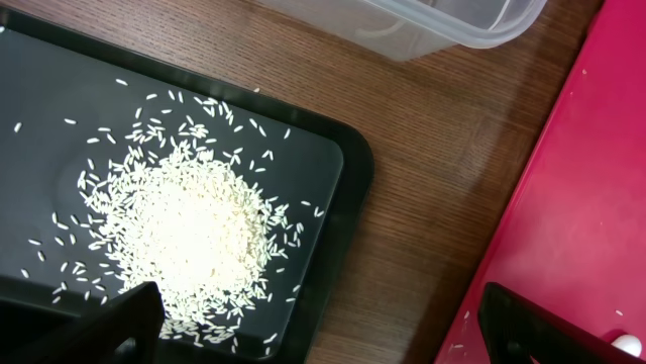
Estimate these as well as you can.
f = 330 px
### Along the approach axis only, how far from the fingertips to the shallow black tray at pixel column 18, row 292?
8.6 centimeters.

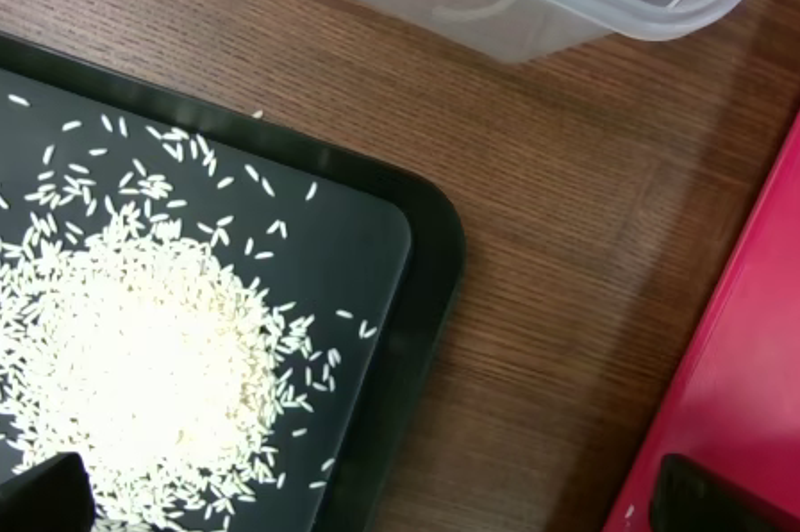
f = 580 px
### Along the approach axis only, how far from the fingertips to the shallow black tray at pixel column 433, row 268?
12.3 centimeters.

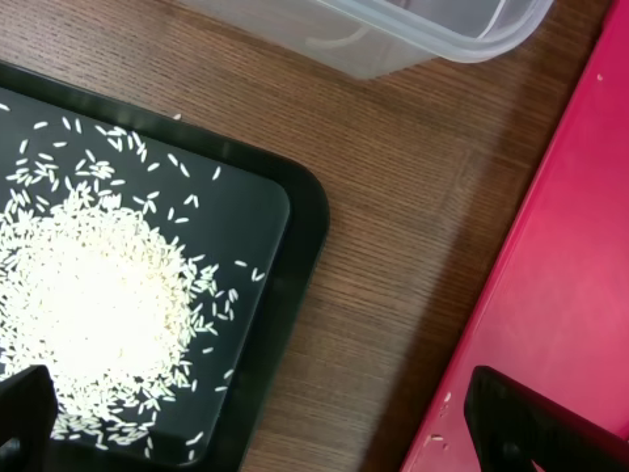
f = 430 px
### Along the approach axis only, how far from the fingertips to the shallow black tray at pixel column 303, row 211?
12.7 centimeters.

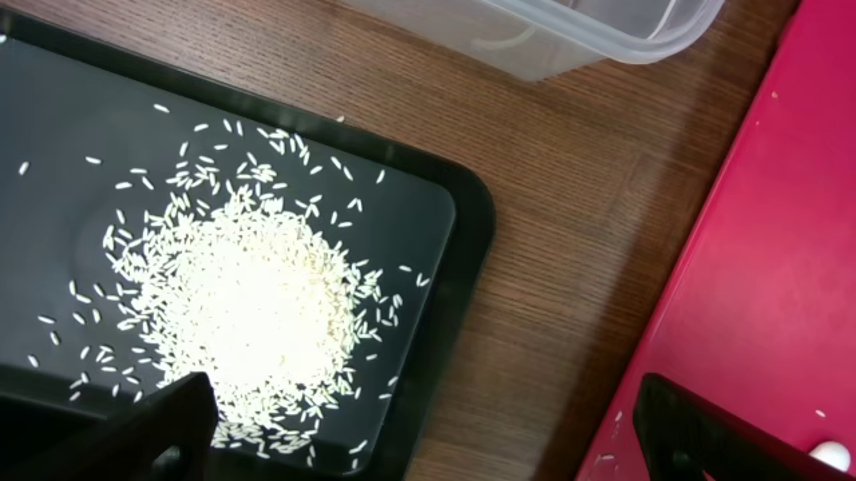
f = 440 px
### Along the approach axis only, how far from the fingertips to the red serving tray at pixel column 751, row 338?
12.4 centimeters.

